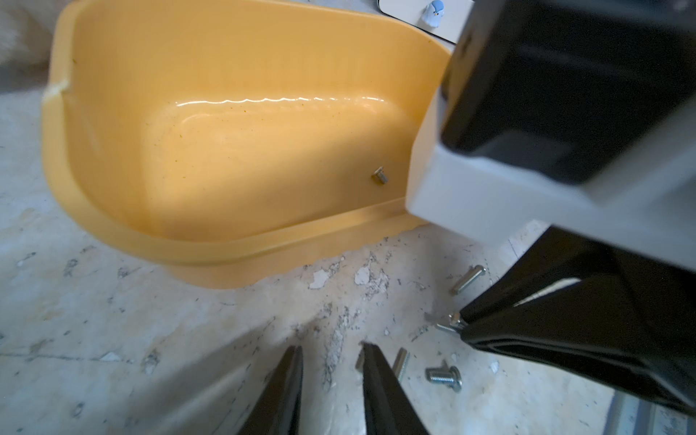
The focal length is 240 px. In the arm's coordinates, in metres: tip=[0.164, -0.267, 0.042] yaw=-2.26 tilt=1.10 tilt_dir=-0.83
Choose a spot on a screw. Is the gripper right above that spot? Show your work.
Screw: pixel (446, 375)
Spot straight below the gripper: (319, 365)
Offset right in the picture ≈ 0.072 m
Offset up in the picture ≈ -0.004 m
Picture right, in the arm's axes = (cos(yaw), sin(yaw)) = (cos(-2.26), sin(-2.26)) = (-0.636, -0.772)
Picture up, in the arm's axes = (-sin(yaw), cos(yaw)) = (0.772, -0.636)
Move = offset right * picture right + offset up * picture up = 0.072 * (-0.636, -0.772) + (-0.004) * (0.772, -0.636) = (-0.049, -0.053) m
New position = tip + move = (0.164, -0.267) + (-0.049, -0.053) = (0.115, -0.320) m
Length of the move = sqrt((-0.049)^2 + (-0.053)^2) = 0.072 m
Lined up (within 0.02 m)? 0.072 >= 0.02, so no
